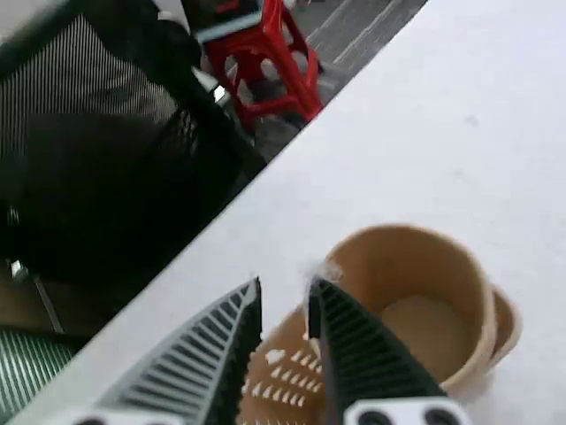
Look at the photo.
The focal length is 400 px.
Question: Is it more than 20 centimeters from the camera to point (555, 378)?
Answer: Yes.

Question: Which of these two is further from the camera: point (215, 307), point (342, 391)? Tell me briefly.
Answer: Point (215, 307) is farther.

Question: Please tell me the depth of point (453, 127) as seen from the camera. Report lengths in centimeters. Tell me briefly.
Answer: Maybe 39.8 centimeters.

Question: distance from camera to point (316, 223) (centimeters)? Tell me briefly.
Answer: It's roughly 41.5 centimeters from the lens.

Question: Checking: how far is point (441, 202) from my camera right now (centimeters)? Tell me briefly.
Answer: 36.9 centimeters.

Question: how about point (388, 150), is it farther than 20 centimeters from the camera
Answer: Yes.

